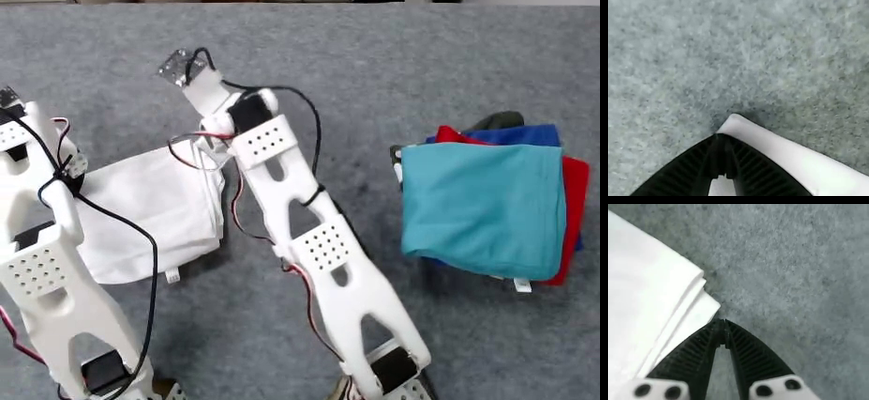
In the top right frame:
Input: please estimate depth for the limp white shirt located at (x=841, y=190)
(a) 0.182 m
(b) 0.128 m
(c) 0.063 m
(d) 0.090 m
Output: (b) 0.128 m
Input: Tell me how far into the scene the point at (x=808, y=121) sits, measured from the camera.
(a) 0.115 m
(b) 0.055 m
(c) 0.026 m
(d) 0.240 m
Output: (a) 0.115 m
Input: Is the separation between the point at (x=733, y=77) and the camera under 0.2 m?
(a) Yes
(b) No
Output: (a) Yes
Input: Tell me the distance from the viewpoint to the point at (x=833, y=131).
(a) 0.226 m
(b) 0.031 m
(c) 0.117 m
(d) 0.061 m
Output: (c) 0.117 m
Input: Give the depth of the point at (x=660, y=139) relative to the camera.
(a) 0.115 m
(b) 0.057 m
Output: (a) 0.115 m
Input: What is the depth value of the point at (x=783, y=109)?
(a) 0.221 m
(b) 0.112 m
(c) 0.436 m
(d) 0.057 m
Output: (b) 0.112 m
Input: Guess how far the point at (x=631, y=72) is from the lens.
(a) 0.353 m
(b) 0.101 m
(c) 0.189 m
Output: (b) 0.101 m
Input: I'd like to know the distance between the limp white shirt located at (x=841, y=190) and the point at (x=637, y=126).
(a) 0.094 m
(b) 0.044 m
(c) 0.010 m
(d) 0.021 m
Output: (a) 0.094 m
